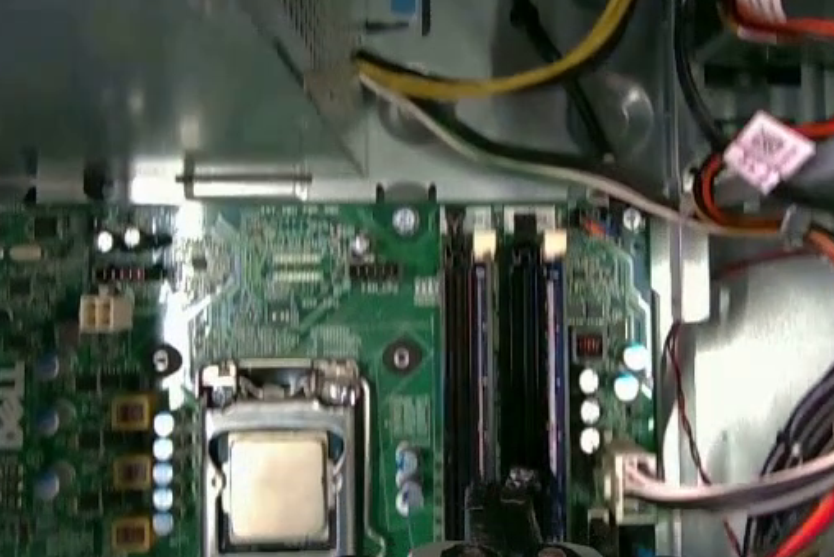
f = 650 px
estimated width of the square silver processor socket near (273, 500): 3.1 cm.
sensor-to-green motherboard near (201, 401) distance: 20.0 cm.
depth of the square silver processor socket near (273, 500): 19.8 cm.
